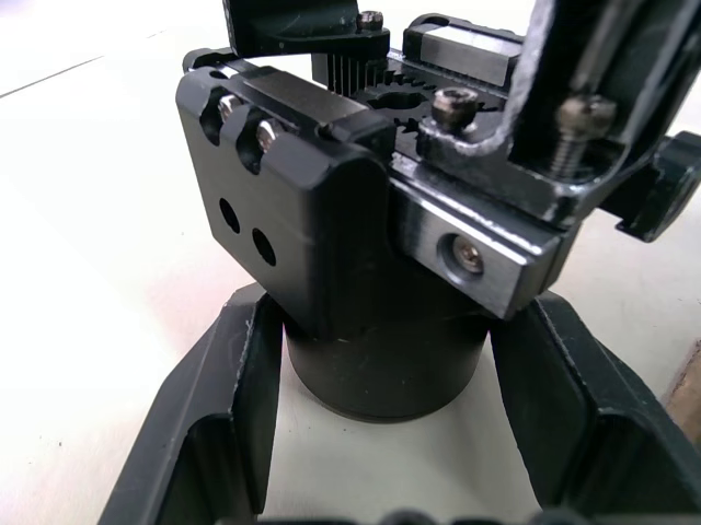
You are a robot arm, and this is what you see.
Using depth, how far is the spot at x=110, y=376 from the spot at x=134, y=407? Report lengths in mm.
11 millimetres
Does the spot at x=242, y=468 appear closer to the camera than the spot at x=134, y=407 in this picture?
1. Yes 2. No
1
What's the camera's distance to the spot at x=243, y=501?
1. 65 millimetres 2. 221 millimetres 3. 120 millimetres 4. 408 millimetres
1
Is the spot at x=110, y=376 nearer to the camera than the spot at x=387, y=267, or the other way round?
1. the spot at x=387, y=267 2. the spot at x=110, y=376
1
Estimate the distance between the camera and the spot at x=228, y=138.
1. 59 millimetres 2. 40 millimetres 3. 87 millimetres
1
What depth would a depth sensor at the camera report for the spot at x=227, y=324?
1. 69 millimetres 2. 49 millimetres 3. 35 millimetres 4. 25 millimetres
1
